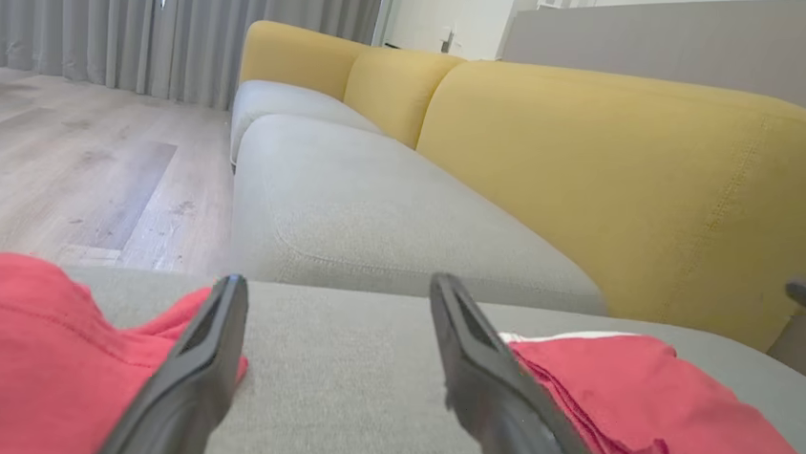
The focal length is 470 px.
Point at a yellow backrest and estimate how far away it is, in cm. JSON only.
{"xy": [685, 184], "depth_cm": 68.8}
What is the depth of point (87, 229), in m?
1.223
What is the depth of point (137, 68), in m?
3.207
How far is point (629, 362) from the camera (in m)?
0.309
